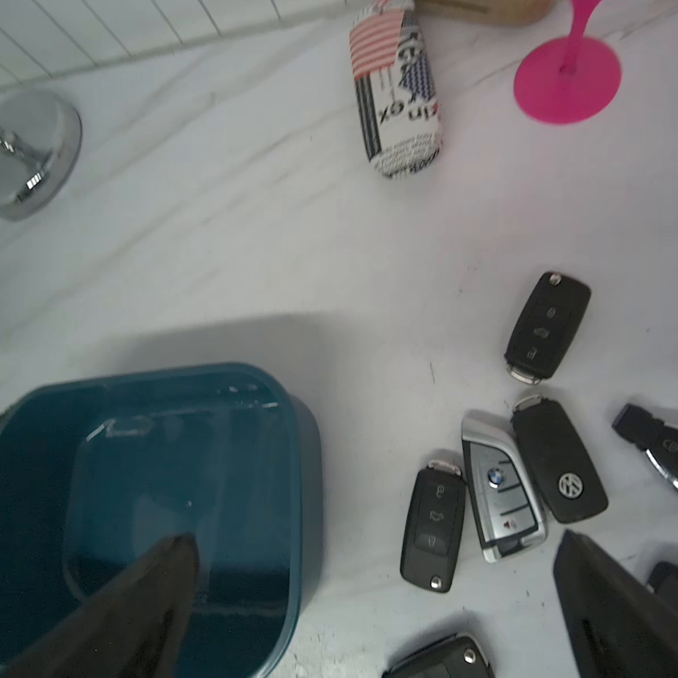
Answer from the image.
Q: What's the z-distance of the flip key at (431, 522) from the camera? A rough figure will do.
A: 23 centimeters
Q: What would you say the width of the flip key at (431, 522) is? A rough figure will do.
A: 3 centimeters
